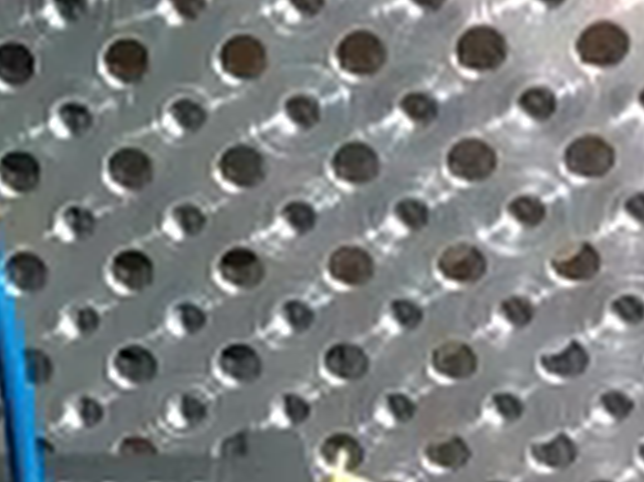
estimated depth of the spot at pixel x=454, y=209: 0.276 meters.
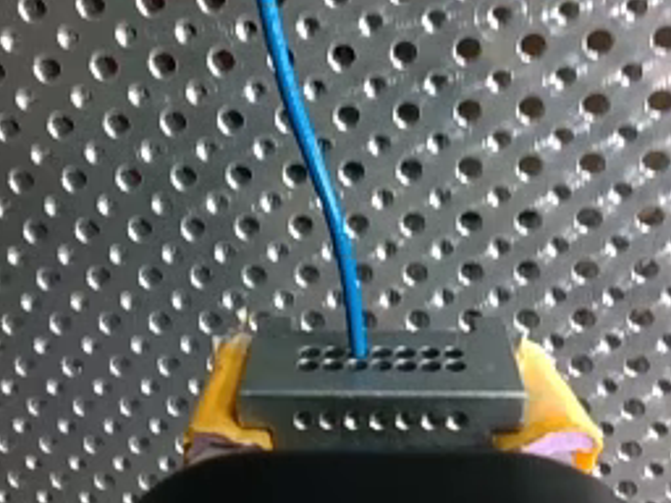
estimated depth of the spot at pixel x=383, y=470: 0.081 meters.
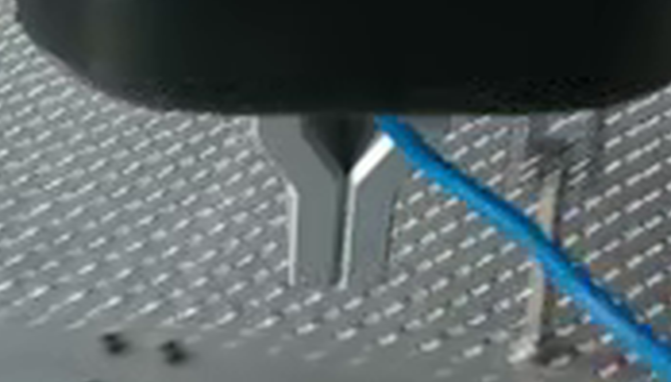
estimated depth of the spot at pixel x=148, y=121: 0.684 meters.
